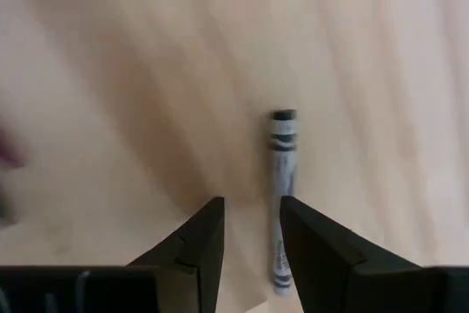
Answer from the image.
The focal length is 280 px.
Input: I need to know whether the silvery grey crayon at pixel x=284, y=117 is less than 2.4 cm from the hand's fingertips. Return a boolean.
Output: False
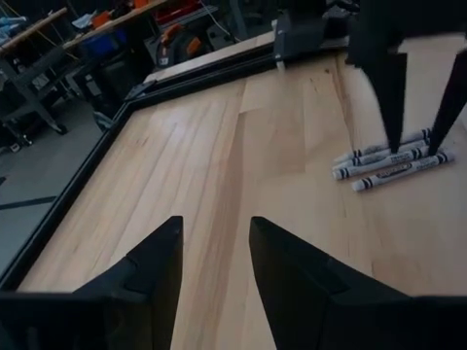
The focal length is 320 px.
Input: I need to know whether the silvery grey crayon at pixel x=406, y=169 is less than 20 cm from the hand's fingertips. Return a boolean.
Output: False
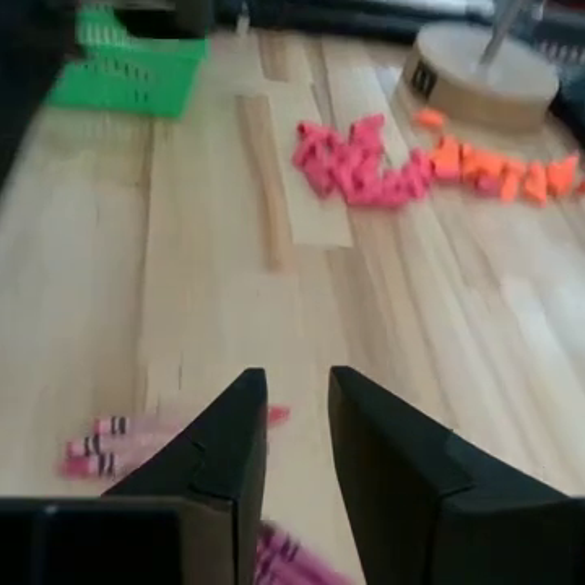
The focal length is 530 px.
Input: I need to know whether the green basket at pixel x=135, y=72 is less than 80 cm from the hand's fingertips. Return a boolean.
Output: True
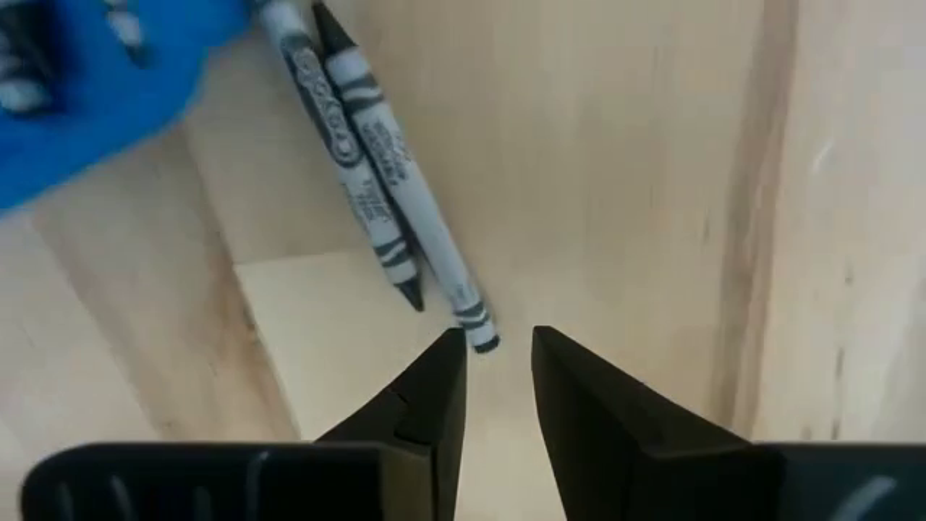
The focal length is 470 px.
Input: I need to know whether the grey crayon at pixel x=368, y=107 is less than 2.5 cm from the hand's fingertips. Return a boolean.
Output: False
